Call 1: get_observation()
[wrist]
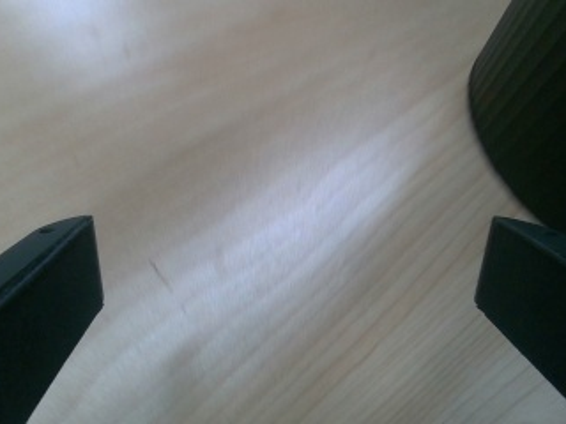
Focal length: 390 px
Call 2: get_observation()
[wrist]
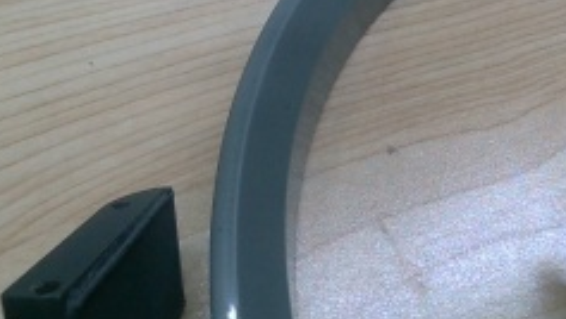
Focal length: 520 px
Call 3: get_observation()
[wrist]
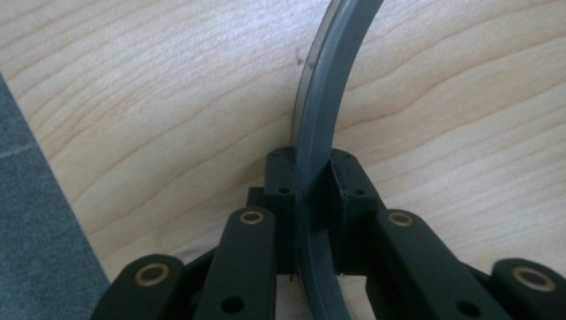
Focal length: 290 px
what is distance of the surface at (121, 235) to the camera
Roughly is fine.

113 mm

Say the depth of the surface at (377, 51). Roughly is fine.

106 mm

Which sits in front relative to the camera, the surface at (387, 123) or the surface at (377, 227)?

the surface at (377, 227)

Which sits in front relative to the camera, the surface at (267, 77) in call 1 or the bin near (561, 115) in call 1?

the bin near (561, 115) in call 1

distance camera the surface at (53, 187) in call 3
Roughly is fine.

740 mm

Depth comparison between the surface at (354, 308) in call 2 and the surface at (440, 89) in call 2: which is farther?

the surface at (440, 89) in call 2

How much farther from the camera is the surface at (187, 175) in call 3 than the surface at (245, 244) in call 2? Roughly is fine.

26 mm

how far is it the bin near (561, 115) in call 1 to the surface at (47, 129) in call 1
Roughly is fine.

239 mm

